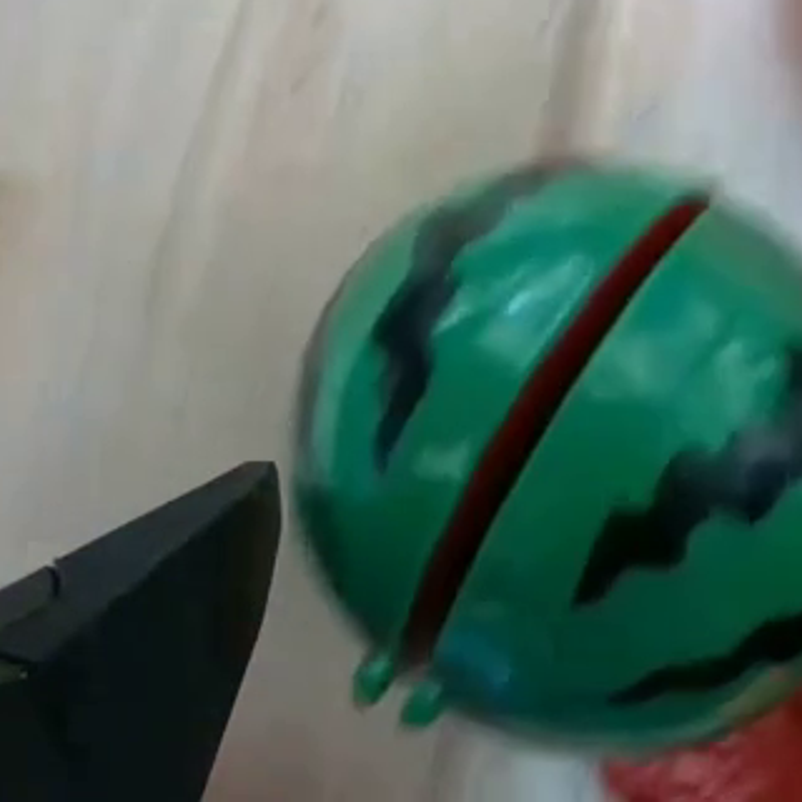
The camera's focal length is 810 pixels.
Input: How close are the fingertips to the small green striped watermelon, distance-wise?
Output: My estimate: 4.4 cm.
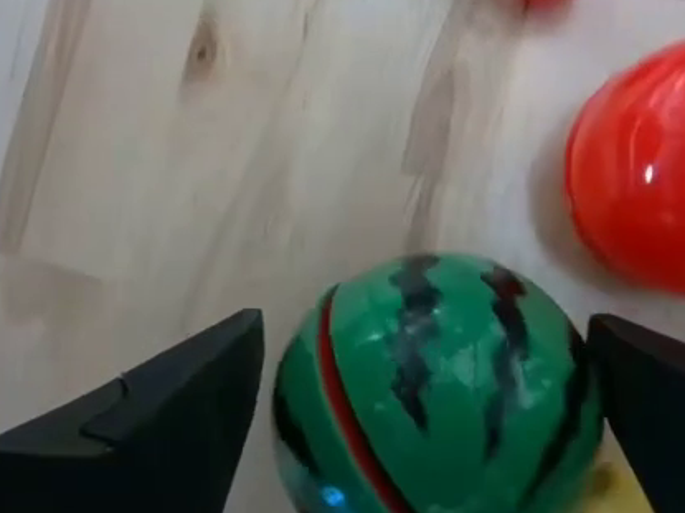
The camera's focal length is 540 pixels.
Input: How close are the fingertips to the watermelon, distance-wise?
Output: My estimate: 2.6 cm.
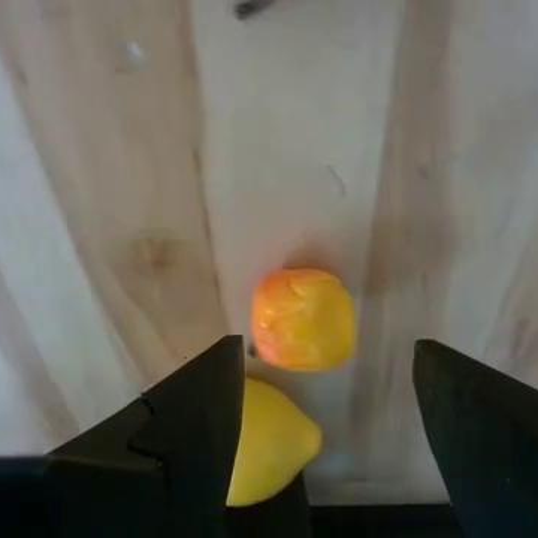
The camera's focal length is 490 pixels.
Input: How close are the fingertips to the dimpled orange fruit at pixel (x=302, y=317), distance-wise?
Output: My estimate: 2.3 cm.
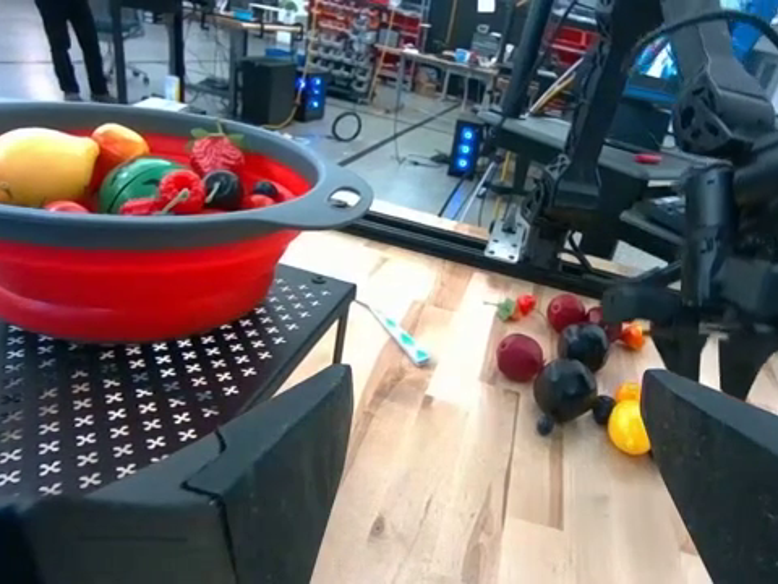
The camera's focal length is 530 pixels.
Input: How close are the fingertips to the red bowl at pixel (x=122, y=278), distance-wise?
Output: My estimate: 17.1 cm.
